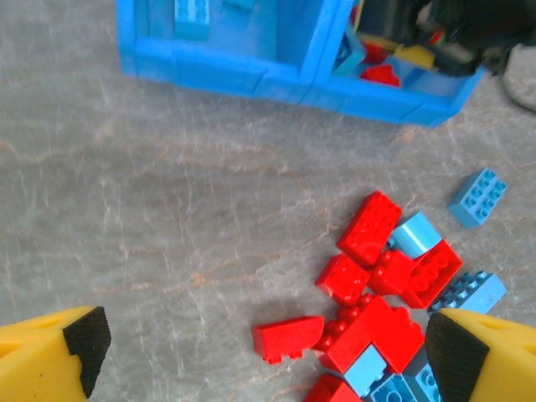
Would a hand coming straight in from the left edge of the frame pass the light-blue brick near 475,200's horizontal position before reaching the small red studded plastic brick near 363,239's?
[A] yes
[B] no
[B] no
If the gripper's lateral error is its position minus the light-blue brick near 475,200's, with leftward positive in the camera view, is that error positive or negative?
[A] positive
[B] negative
[A] positive
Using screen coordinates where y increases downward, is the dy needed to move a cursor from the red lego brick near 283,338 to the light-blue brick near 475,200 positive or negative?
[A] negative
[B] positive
[A] negative
